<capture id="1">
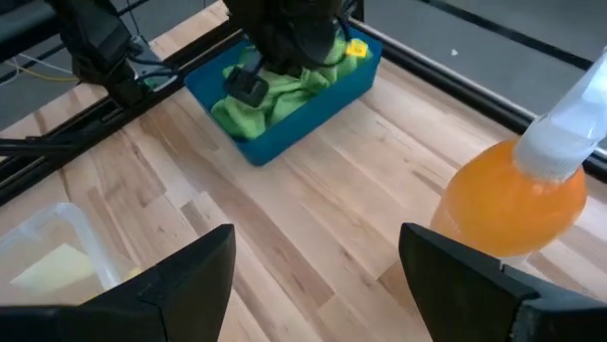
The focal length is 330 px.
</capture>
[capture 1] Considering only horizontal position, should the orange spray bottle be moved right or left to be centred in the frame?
left

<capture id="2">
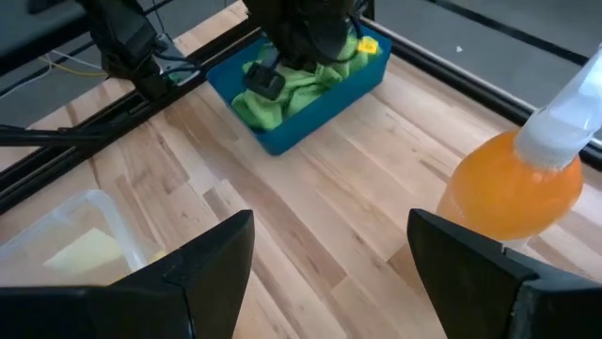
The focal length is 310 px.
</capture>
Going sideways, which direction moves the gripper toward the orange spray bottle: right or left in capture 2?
right

